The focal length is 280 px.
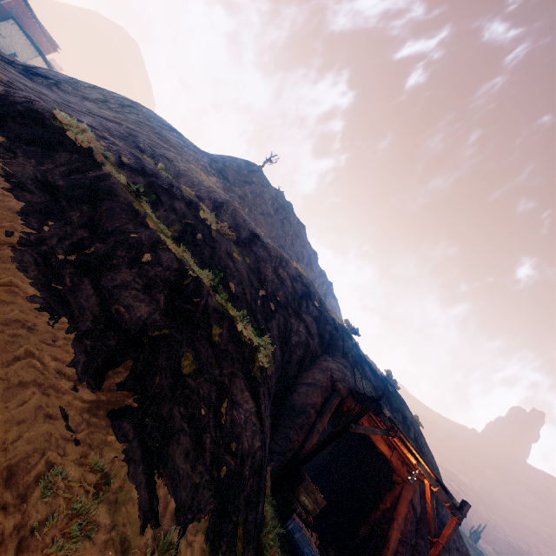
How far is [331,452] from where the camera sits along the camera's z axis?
1603cm

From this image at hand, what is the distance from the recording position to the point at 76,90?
80.7 feet

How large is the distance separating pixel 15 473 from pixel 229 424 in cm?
308

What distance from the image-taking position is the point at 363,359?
1639 cm

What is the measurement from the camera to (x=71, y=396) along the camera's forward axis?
11.0 feet

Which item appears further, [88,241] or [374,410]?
[374,410]

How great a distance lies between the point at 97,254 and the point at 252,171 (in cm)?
3710

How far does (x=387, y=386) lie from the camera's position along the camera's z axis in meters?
16.0

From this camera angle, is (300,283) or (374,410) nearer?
(374,410)

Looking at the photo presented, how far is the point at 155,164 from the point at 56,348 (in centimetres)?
1419

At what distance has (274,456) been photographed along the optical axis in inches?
357

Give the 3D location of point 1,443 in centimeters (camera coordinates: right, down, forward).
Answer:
(-239, 143, 240)

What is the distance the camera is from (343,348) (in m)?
14.7

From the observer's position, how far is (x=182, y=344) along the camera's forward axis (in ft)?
17.5

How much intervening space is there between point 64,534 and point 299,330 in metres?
10.8

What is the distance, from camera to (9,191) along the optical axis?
17.6 ft

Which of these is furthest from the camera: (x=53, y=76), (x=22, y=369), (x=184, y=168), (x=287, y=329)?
(x=53, y=76)

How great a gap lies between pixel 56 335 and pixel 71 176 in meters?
5.20

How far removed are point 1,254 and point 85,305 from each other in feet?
4.43

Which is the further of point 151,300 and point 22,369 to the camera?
point 151,300

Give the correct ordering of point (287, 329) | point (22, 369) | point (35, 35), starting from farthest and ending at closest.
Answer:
point (35, 35)
point (287, 329)
point (22, 369)

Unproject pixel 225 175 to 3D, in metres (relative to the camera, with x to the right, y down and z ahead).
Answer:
(-6.71, -13.13, 35.47)

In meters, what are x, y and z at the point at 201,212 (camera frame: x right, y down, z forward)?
(-3.48, -2.97, 12.59)
